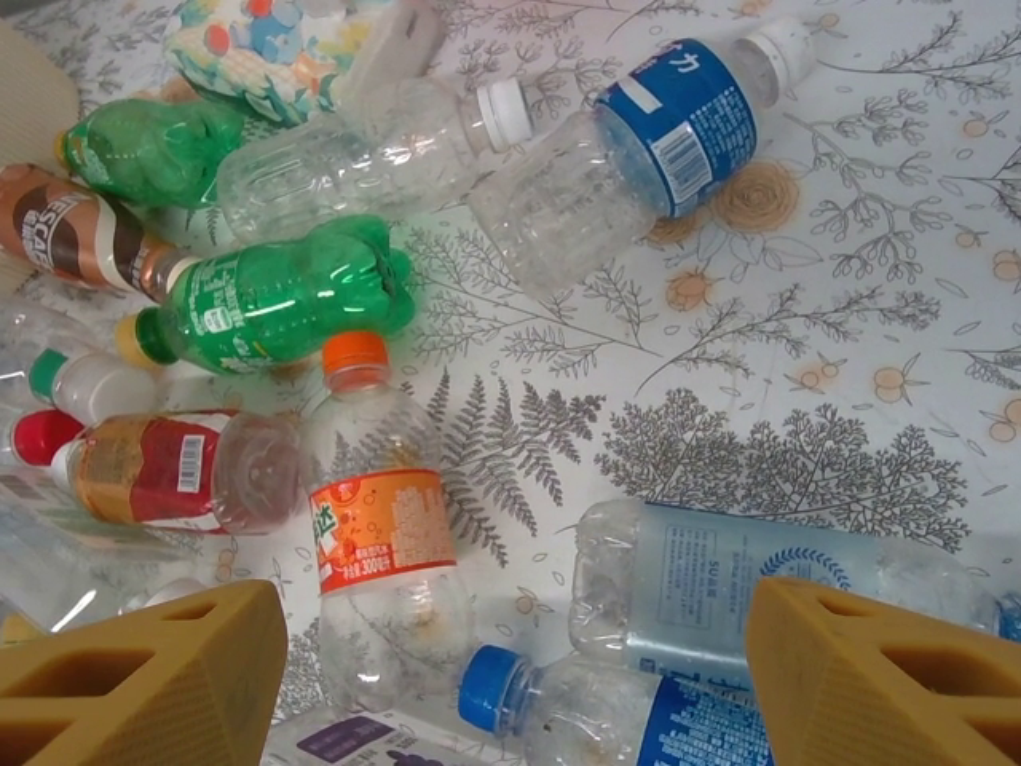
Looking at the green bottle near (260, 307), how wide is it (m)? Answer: 0.057 m
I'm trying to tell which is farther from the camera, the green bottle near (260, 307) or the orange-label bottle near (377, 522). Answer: the green bottle
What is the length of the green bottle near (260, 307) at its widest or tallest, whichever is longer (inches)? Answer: 6.3 in
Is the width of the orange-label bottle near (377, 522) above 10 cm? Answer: no
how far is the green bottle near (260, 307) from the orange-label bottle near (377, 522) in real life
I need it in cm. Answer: 11.9 cm
